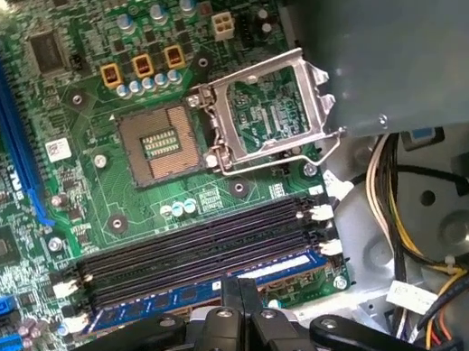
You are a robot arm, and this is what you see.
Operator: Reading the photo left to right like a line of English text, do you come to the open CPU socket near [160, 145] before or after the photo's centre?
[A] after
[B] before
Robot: B
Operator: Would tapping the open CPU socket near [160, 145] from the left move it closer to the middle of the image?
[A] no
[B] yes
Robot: B
